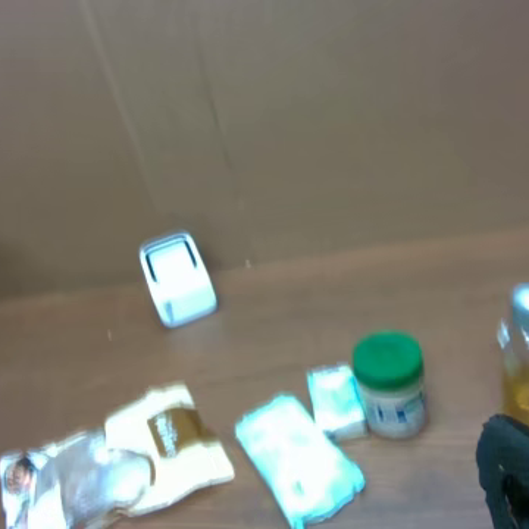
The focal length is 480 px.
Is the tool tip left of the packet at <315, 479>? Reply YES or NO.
YES.
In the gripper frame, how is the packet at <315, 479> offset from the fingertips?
Right by 0.057 m, down by 0.286 m, forward by 0.238 m.
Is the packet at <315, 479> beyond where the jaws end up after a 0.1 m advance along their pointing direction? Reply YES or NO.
YES.
